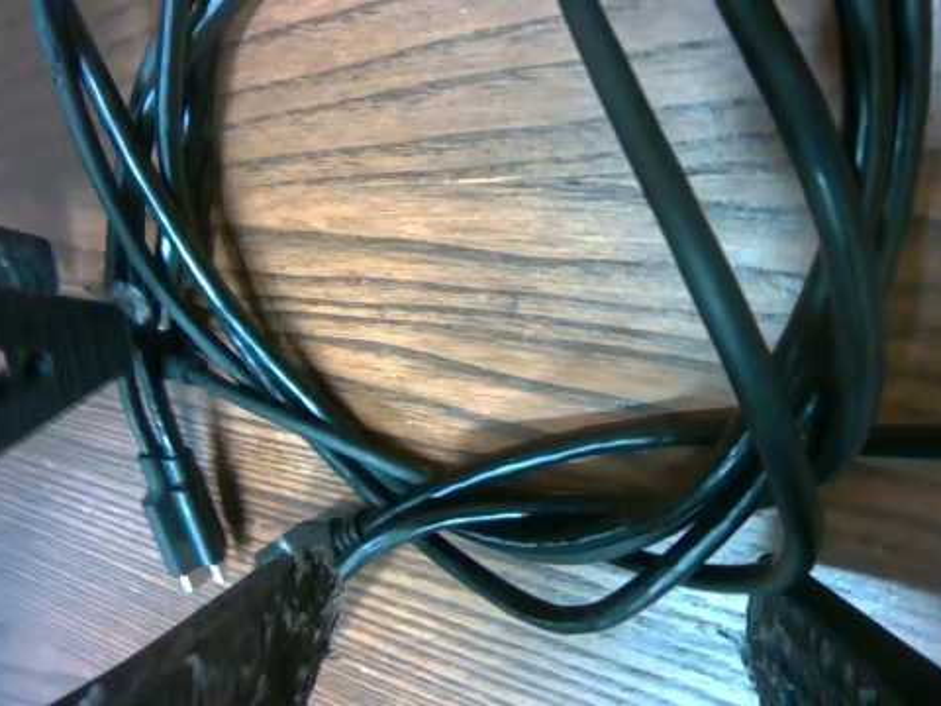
- end effector tip to the small plug located at (181, 510) distance: 11.0 cm
